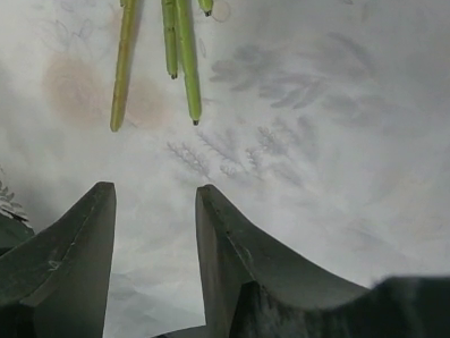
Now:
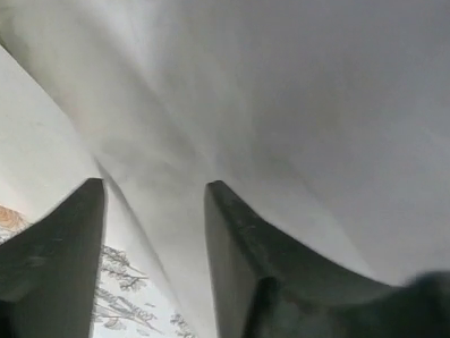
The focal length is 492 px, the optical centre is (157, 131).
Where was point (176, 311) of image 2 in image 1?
hidden
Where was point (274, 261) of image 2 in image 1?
on the gripper
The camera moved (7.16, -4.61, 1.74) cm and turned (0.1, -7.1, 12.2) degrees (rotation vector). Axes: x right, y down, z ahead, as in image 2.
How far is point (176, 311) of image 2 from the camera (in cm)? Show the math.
Same point in image 1: hidden, so can't triangulate
Depth ≈ 22.0 cm
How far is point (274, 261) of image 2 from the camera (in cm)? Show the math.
Same point in image 1: it moves with the camera, so can't triangulate
Depth ≈ 8.3 cm
